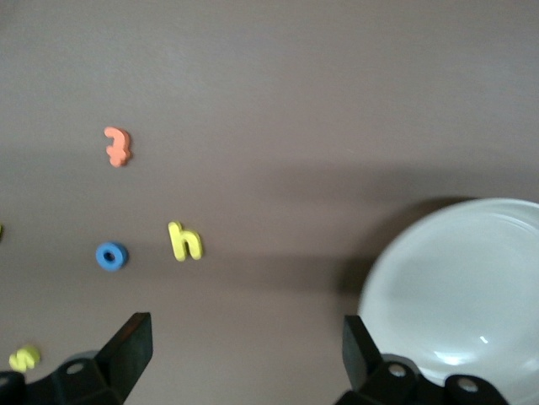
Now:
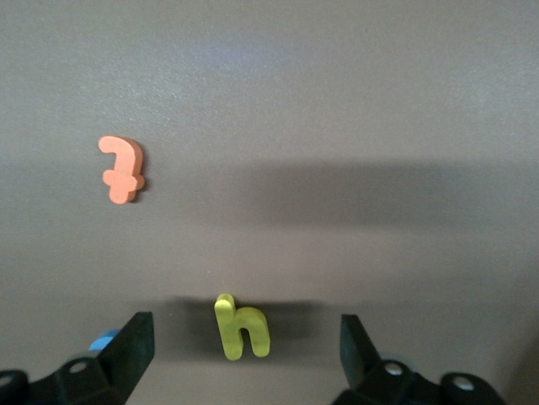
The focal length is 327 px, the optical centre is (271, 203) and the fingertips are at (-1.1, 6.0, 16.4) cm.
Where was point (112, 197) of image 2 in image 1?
[111, 162]
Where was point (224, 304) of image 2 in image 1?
[174, 227]
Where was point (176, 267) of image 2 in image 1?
[147, 205]
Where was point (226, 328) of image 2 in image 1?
[176, 241]
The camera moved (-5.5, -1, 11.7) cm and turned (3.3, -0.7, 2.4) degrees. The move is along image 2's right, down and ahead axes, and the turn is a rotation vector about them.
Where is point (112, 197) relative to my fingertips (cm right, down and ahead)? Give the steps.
Match in image 1: (111, 162)
Lens distortion: small
With the camera's turn undone = (111, 162) rotated by (-3.3, 0.7, -2.4) degrees = (116, 188)
Disparity in y = 188 - 197 = -9 px, too small to triangulate
Depth: about 15.0 cm
Right of the camera = (x - centre x) * depth / focal length = (112 - 271) * 15.0 / 327 = -7.3 cm
Down from the camera = (y - centre y) * depth / focal length = (197 - 203) * 15.0 / 327 = -0.3 cm
Offset = (right, down, depth) - fingertips = (-7.3, -0.3, 15.0) - (-1.1, 6.0, 16.4) = (-6.2, -6.3, -1.4) cm
Between the fingers? no
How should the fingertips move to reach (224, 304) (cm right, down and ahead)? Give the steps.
Match in image 1: (174, 227)
Lens distortion: small
With the camera's turn undone = (174, 227) rotated by (-3.3, 0.7, -2.4) degrees = (179, 250)
Disparity in y = 250 - 304 = -54 px
Pixels from centre = 250 - 203 = 47 px
Depth = (focal length * move down - pixels from centre * move ahead) / disparity = (327 * (-1) - 47 * 11.7) / (-54) = (-327 - 549.9) / (-54) = -876.9 / (-54) = 16.2 cm
Right of the camera = (x - centre x) * depth / focal length = (224 - 271) * 16.2 / 327 = -2.3 cm
Down from the camera = (y - centre y) * depth / focal length = (304 - 203) * 16.2 / 327 = 5.0 cm
Offset = (right, down, depth) - fingertips = (-2.3, 5.0, 16.2) - (-1.1, 6.0, 16.4) = (-1.2, -1.0, -0.2) cm
Between the fingers? maybe
